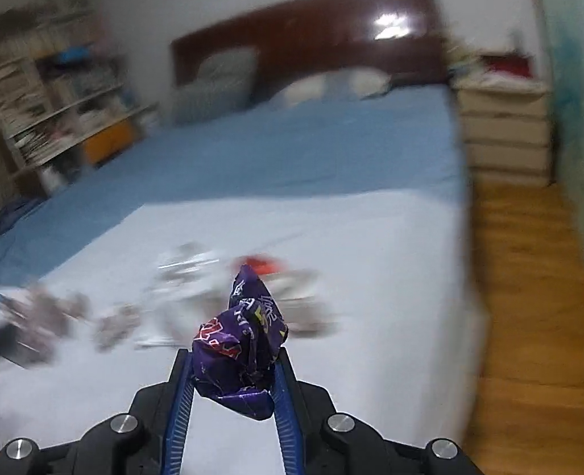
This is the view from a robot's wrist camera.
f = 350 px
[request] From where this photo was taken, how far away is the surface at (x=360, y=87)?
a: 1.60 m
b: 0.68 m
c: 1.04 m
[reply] a
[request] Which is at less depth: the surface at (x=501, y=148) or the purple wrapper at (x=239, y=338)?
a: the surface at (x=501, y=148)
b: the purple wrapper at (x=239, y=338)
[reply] b
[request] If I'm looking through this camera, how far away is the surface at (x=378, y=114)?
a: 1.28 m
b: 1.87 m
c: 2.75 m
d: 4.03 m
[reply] a
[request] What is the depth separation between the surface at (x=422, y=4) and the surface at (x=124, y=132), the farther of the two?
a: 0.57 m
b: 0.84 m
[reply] b
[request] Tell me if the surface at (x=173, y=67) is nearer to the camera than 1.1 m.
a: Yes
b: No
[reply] b
